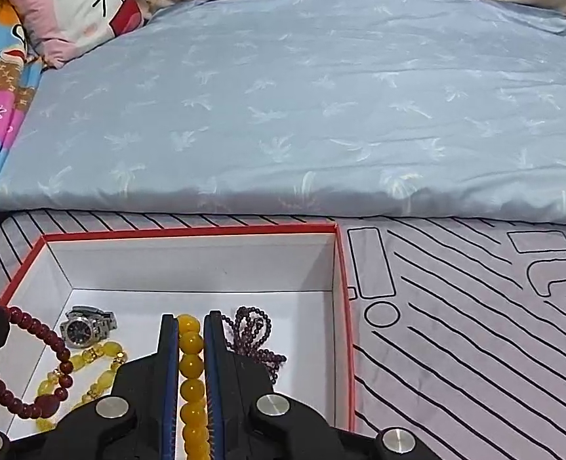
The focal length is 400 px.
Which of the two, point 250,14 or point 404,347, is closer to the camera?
point 404,347

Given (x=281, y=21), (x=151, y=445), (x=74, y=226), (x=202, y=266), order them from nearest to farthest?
1. (x=151, y=445)
2. (x=202, y=266)
3. (x=74, y=226)
4. (x=281, y=21)

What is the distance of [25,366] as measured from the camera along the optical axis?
24.5cm

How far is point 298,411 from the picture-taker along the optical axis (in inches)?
2.94

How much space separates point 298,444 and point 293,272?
23.2 cm

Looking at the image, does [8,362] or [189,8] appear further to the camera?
[189,8]

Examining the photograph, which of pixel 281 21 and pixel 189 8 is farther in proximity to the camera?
pixel 189 8

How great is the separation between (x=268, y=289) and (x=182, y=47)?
0.58 meters

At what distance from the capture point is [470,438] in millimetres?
212

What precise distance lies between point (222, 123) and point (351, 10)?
0.58 meters

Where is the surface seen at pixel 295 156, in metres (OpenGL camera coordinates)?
(0.013, 0.070, -0.390)

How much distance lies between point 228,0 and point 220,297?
2.939 ft

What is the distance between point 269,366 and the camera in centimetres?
25.5

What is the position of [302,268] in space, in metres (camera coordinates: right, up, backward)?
(0.014, -0.027, -0.293)

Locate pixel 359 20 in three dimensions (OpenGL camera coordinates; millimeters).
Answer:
(179, 433, -769)

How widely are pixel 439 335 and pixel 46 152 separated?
1.535 ft

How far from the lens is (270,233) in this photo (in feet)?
0.90

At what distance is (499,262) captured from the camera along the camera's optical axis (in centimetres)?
31.6

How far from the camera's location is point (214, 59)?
0.63 meters

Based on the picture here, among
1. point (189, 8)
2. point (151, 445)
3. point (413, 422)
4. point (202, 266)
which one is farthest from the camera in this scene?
point (189, 8)

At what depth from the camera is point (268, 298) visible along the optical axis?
0.31 metres

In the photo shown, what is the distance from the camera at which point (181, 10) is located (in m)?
0.91

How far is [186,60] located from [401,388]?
60.3cm
